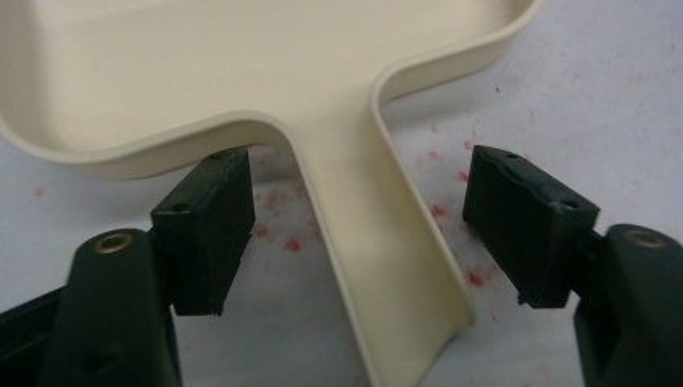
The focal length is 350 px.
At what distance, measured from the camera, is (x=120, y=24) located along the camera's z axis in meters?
0.141

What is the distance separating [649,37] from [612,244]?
115mm

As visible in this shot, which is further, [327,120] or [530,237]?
[327,120]

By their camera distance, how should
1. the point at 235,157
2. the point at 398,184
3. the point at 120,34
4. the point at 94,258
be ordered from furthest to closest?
1. the point at 120,34
2. the point at 398,184
3. the point at 235,157
4. the point at 94,258

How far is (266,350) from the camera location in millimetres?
97

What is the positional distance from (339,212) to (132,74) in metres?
0.096

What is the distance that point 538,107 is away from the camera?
12.2 centimetres

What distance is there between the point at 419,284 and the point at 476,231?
2.4 centimetres

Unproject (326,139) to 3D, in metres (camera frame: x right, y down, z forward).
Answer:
(-0.005, -0.019, 0.120)

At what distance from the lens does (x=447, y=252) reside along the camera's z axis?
0.103m

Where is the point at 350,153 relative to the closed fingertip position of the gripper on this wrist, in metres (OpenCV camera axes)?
(-0.002, -0.009, 0.010)

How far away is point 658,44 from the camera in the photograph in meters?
0.130

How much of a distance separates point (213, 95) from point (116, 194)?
47 mm

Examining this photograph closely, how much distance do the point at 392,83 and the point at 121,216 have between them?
0.321ft

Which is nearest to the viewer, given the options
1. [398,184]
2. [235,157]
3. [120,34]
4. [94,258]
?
[94,258]

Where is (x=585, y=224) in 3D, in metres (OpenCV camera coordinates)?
(0.048, 0.006, 0.068)

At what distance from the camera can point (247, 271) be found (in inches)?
4.15

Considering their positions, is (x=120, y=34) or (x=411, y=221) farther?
(x=120, y=34)

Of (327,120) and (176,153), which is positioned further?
(327,120)

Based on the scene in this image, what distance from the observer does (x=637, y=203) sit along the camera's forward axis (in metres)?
0.108

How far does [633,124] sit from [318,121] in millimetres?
108

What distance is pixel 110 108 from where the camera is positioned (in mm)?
127

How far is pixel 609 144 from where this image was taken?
0.116 meters

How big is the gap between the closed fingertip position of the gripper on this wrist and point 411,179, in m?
0.018

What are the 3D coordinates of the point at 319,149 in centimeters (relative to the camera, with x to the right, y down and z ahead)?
(-0.7, -1.5, 11.9)

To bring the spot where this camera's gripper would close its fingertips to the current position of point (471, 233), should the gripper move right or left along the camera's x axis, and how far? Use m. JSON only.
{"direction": "right", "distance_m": 0.035}

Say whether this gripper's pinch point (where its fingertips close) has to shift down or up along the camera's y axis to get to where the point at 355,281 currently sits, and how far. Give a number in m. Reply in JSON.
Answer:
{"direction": "down", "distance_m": 0.030}
